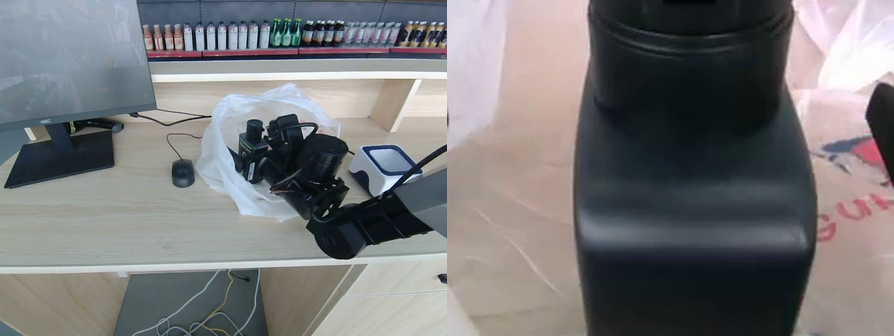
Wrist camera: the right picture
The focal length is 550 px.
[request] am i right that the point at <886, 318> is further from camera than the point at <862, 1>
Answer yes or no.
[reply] No
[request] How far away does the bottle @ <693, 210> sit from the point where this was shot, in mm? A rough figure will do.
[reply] 80
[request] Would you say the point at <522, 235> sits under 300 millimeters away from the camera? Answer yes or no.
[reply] Yes
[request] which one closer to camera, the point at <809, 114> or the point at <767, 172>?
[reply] point at <767, 172>
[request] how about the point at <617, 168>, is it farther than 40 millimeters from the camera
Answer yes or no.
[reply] Yes
